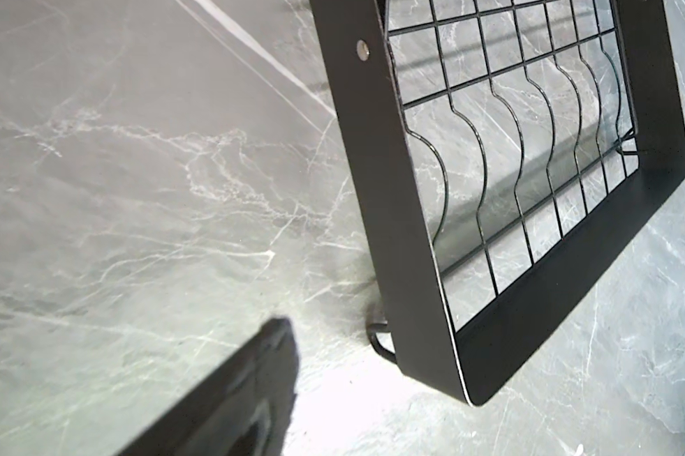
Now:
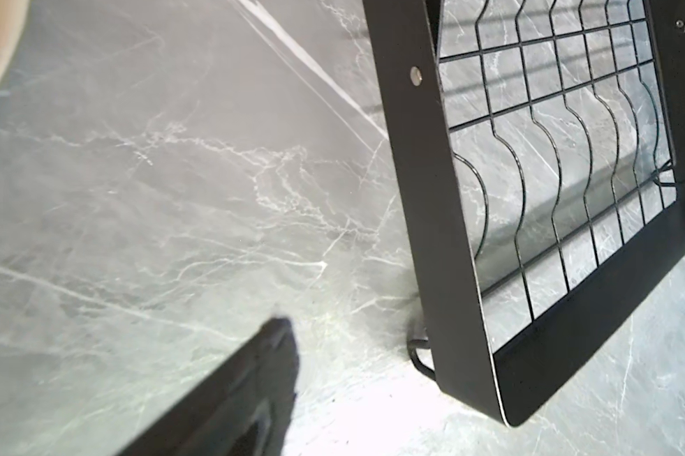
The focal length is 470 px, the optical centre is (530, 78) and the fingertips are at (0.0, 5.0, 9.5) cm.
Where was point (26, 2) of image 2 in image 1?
out of view
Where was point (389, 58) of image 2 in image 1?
[332, 31]
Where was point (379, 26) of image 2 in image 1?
out of view
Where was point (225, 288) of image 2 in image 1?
[159, 286]
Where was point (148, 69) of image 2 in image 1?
[49, 49]
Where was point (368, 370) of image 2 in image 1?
[325, 358]
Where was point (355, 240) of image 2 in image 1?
[305, 226]
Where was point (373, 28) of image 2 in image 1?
out of view
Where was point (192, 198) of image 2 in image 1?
[113, 191]
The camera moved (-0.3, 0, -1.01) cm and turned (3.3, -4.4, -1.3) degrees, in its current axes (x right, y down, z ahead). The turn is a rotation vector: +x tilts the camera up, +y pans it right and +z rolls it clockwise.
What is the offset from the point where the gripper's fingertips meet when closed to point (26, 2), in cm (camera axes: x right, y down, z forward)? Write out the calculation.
Match in image 1: out of view, so can't triangulate
Depth ~ 15.4 cm
Right of the camera ~ -16.6 cm
Down from the camera ~ -2.3 cm
Offset = (right, down, depth) - fingertips = (-16.6, -2.3, 15.4) - (0.0, 5.0, 9.5) = (-16.6, -7.3, 5.9) cm
Would the fingertips close on that exact spot? no
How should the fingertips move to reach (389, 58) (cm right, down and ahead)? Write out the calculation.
Match in image 1: (332, 31)
Lens distortion: small
Corrected for the turn = (332, 31) rotated by (-3.3, 4.4, 1.3) degrees = (375, 55)
Parallax in x = 375 - 389 = -14 px
Pixels from centre = 375 - 530 = -155 px
Depth = (focal length * move right - pixels from centre * move ahead) / parallax = (470 * (-0.3) - (-155) * (-1.01)) / (-14) = (-141 - 156.55) / (-14) = -297.55 / (-14) = 21.3 cm
Right of the camera = (x - centre x) * depth / focal length = (389 - 530) * 21.3 / 470 = -6.4 cm
Down from the camera = (y - centre y) * depth / focal length = (58 - 78) * 21.3 / 470 = -0.9 cm
Offset = (right, down, depth) - fingertips = (-6.4, -0.9, 21.3) - (0.0, 5.0, 9.5) = (-6.4, -5.9, 11.8) cm
Would the fingertips close on that exact spot? no
